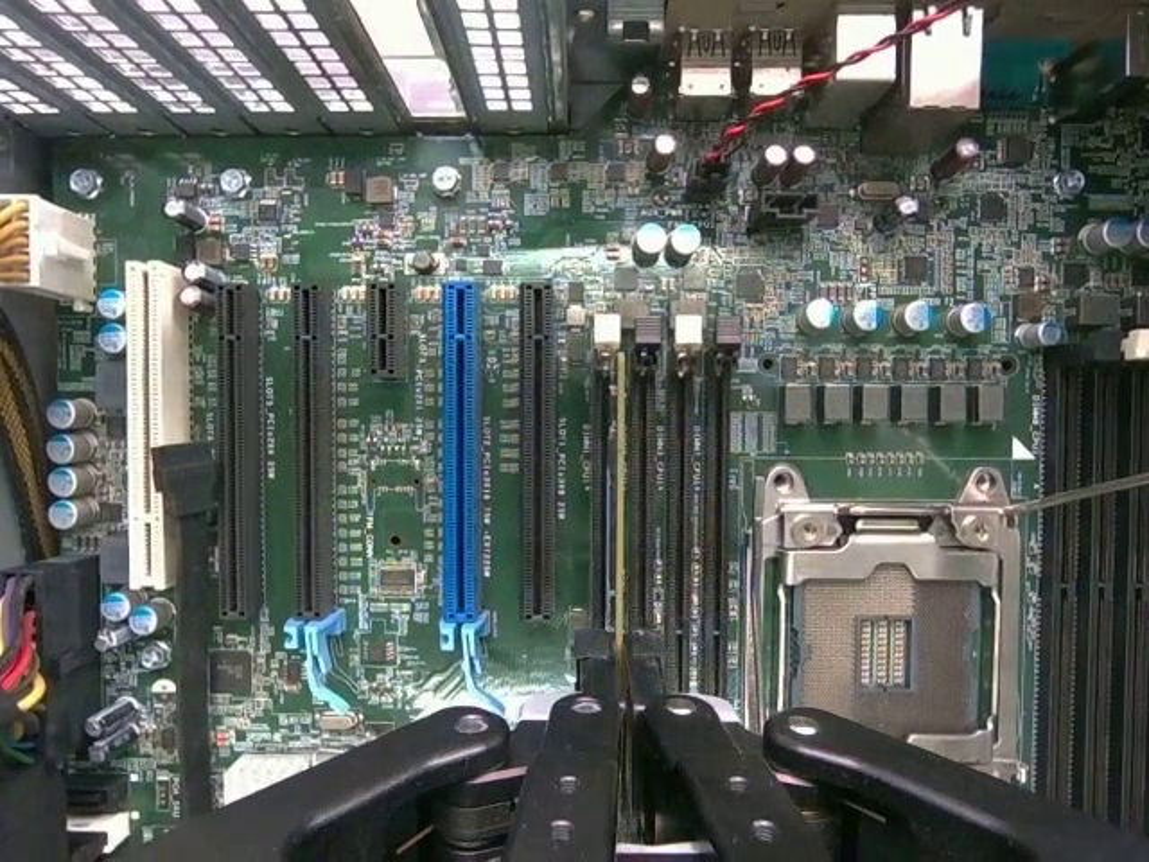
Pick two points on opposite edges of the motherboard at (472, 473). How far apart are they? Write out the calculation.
True size ≈ 26.3 cm
Edge pixels: (97, 490), (1042, 449)
Size in pixels = √((1042 − 97)² + (490 − 449)²) = 946 px
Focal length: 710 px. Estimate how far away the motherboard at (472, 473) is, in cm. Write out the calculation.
Distance from the camera = focal length × true size ÷ size in pixels = 710 × 26.3 ÷ 946 = 19.7 cm
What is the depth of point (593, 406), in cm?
19.3
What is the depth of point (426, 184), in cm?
19.4
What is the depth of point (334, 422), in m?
0.196
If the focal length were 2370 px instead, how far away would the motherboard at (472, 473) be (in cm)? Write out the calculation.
Distance from the camera = focal length × true size ÷ size in pixels = 2370 × 26.3 ÷ 946 = 65.9 cm
